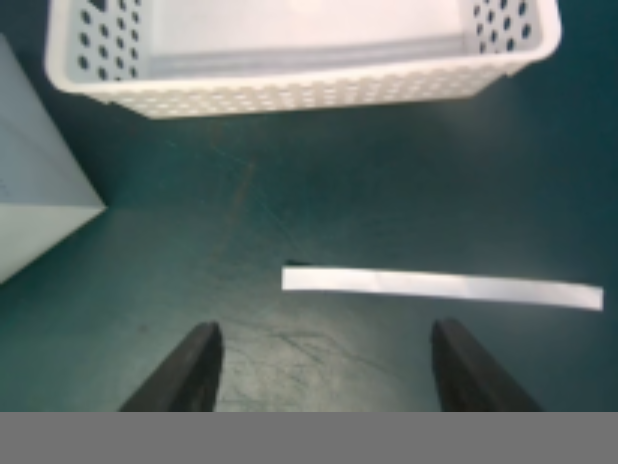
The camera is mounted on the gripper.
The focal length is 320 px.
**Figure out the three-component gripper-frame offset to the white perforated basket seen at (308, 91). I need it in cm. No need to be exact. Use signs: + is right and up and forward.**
[-1, 3, 15]

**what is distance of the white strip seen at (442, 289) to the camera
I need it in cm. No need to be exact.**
24

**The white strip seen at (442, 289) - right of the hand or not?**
yes

